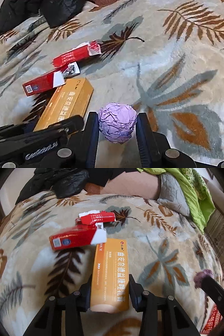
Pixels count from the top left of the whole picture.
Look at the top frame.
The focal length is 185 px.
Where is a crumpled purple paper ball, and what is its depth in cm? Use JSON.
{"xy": [118, 123], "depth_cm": 11.2}
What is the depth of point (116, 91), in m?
0.252
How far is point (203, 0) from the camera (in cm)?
32.9
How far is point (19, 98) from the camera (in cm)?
31.7
